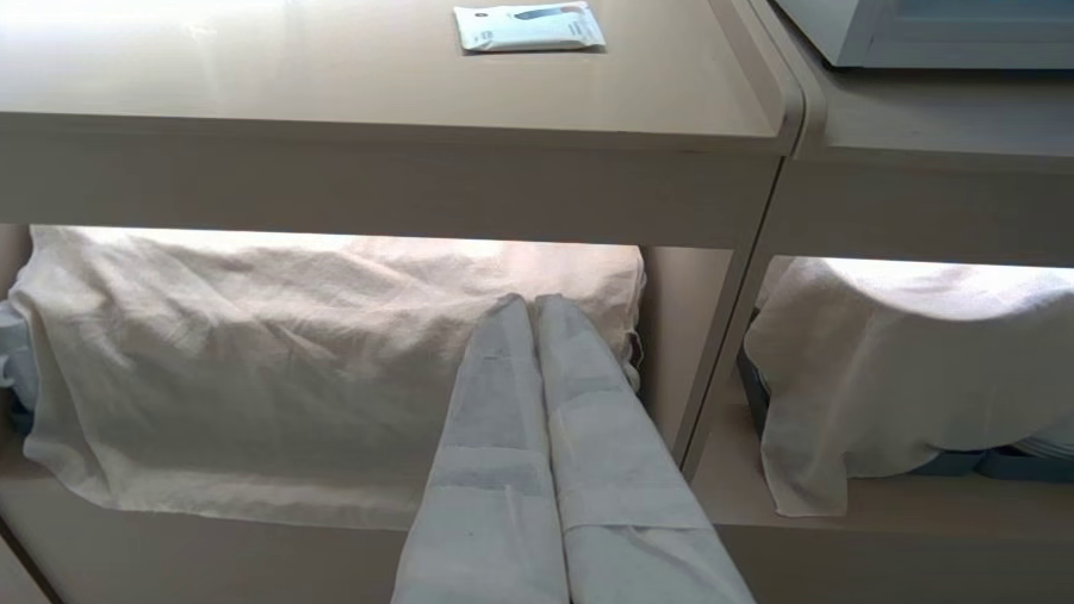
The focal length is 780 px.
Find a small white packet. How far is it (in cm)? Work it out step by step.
Pixel: (515, 26)
Endpoints: (459, 31), (597, 24)
Apparent span = √((597 - 459)² + (31 - 24)²) = 138 px
True span ≈ 12.1 cm
Depth = focal length × true span / apparent span = 780 × 12.1 / 138 = 68.4 cm
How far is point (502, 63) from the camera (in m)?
0.639
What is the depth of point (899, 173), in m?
0.567
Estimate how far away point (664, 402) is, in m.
0.848
